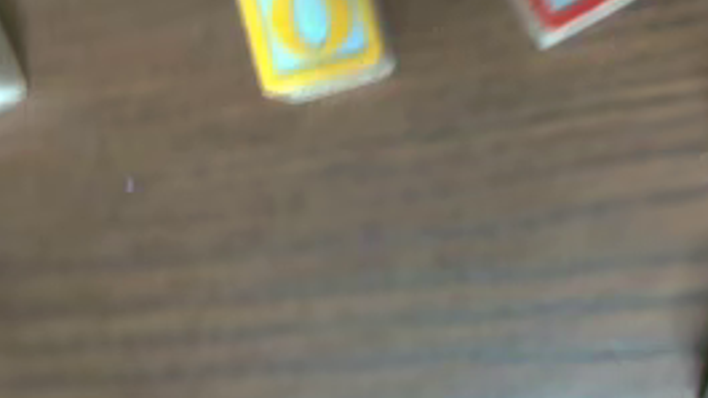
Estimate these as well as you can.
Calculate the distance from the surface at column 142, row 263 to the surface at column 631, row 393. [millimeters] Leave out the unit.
138
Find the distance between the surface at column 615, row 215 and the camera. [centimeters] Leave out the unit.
22.5
